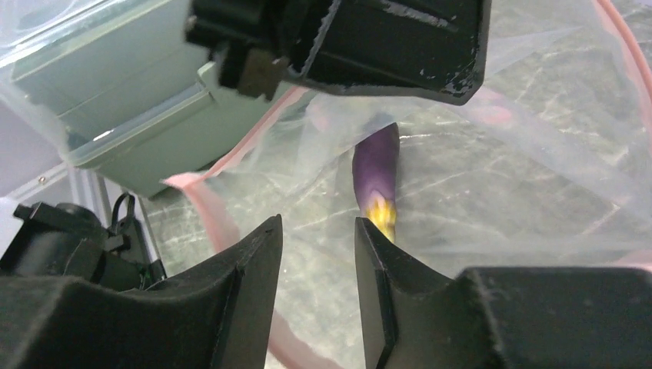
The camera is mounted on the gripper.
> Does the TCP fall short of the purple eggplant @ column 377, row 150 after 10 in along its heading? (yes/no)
No
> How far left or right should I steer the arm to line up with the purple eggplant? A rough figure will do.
2 in right
